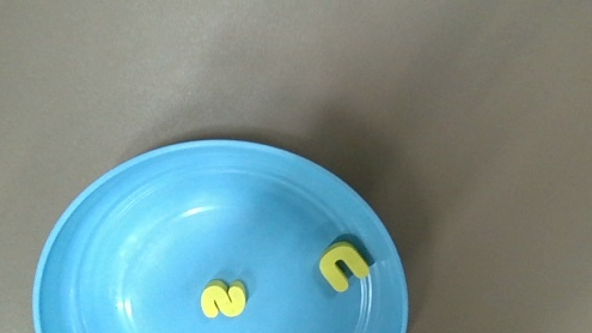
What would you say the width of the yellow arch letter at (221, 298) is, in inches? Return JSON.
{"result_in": 1.0}
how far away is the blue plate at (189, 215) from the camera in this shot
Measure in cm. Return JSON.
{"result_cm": 24.5}
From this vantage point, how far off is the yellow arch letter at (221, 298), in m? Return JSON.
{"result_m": 0.254}
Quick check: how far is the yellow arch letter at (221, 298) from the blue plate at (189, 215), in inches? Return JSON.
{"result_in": 2.0}
